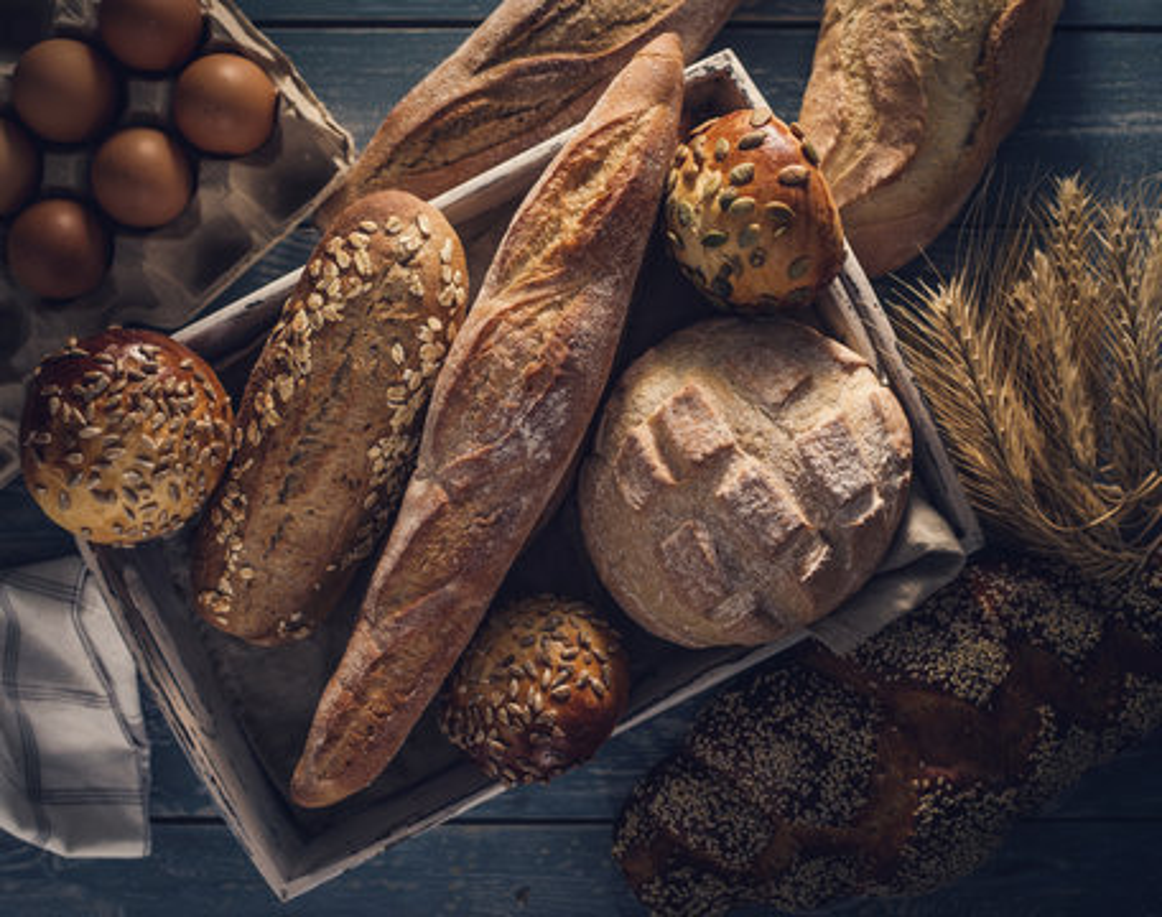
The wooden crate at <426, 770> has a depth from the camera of 0.67 m.
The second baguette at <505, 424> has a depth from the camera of 0.59 m.
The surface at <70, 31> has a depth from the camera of 0.63 m.
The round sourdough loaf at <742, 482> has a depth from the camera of 0.59 m.
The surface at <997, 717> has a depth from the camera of 0.64 m.
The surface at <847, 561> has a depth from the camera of 0.61 m.
